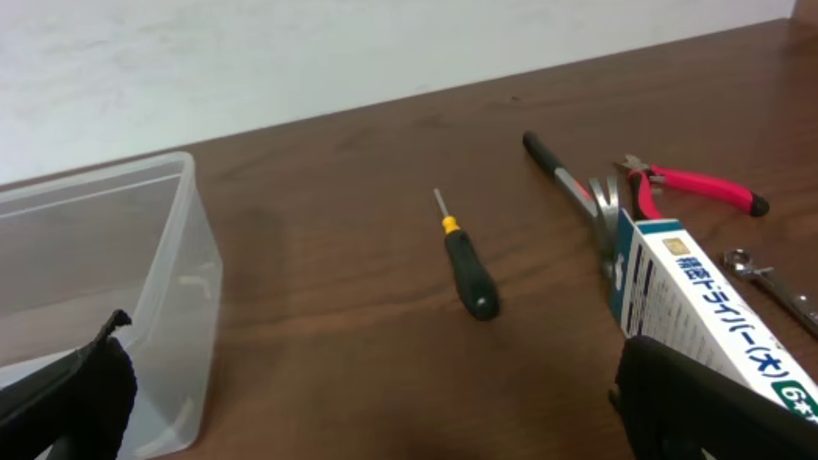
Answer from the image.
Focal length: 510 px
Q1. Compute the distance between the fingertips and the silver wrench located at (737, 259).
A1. ~31.0 cm

